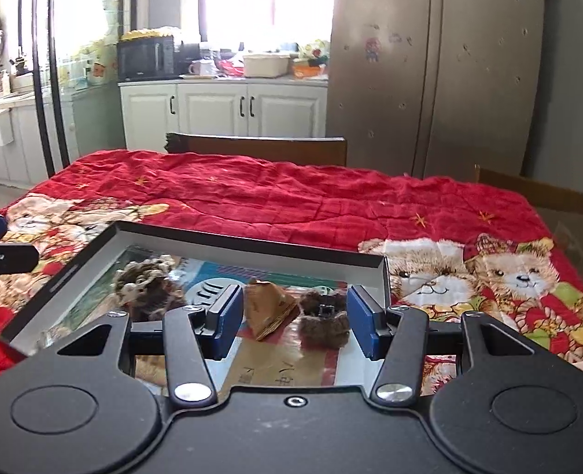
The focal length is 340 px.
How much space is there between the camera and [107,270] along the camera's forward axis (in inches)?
13.96

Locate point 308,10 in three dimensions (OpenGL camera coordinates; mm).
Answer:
(104, 1428, -1846)

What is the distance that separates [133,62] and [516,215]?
2.185 meters

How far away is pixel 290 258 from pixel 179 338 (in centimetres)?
28.4

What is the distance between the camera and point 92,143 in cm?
197.9

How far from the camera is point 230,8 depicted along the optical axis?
1.935 m

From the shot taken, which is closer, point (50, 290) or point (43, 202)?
point (50, 290)

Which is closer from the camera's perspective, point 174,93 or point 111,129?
point 174,93

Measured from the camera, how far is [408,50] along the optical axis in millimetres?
1159

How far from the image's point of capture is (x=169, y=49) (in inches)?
67.34

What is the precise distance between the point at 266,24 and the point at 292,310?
2192 millimetres

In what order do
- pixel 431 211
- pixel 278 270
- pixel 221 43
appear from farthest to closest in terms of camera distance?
pixel 221 43, pixel 431 211, pixel 278 270

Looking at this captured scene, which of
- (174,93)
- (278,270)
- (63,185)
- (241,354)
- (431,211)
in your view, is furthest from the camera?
(174,93)

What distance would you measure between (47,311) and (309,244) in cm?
31.3

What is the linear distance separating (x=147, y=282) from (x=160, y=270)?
19 millimetres

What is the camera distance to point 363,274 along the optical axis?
1.153 ft

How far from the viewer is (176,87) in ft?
5.942

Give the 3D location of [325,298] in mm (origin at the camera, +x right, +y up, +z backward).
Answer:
(29, -54, -296)

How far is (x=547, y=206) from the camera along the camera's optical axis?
61.6 centimetres

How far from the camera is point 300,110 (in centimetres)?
173.7

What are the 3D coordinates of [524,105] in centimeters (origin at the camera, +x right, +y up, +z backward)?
(99.7, 53.8, -114.3)

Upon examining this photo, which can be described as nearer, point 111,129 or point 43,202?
point 43,202

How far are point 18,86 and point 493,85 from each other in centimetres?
396.3
